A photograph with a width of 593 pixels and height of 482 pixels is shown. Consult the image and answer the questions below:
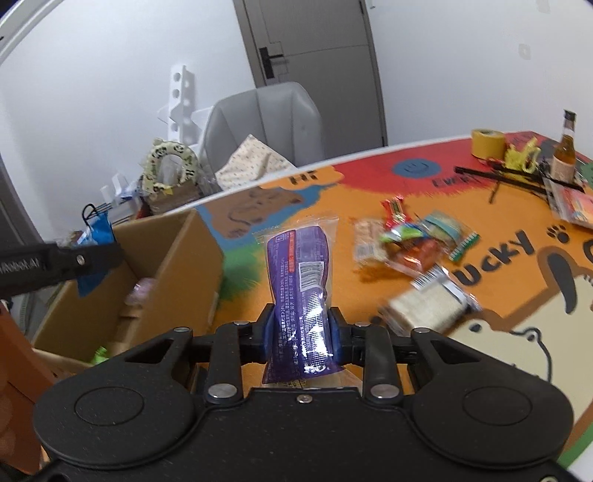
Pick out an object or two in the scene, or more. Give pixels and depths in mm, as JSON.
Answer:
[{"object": "box", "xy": [178, 252], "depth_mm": 235}, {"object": "purple snack packet", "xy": [302, 282], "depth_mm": 139}]

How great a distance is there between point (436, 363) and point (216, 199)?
54.2 cm

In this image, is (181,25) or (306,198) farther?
(181,25)

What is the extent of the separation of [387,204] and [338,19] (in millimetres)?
1792

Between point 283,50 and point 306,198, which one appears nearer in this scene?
point 306,198

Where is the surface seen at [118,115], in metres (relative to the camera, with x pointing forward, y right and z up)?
(1.493, -1.327, 0.929)

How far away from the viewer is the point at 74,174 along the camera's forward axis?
1.63m

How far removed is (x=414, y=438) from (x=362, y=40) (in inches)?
82.32

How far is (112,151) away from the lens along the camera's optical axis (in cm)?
162.6

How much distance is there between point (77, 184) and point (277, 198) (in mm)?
2219

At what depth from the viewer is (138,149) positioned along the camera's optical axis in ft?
5.50

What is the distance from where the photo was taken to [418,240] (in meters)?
0.28

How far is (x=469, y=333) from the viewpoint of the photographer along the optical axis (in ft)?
0.68

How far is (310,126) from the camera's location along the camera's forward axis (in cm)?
94.3

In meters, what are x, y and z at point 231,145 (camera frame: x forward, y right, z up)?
(1.013, -0.285, 0.390)

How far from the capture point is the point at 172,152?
4.756 ft

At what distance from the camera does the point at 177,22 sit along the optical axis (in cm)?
123.2

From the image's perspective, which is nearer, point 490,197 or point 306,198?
point 490,197
